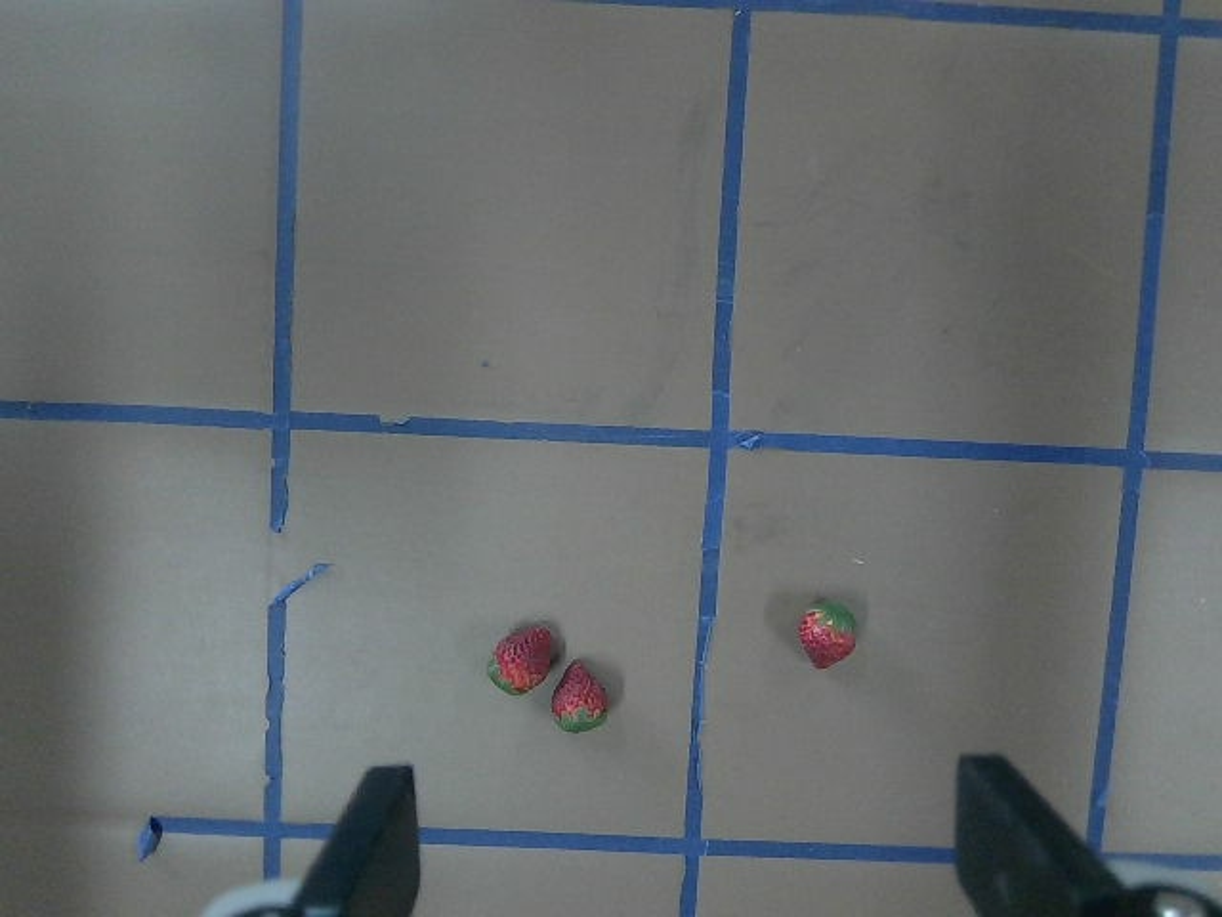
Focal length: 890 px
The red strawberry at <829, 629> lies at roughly 48 cm from the camera.
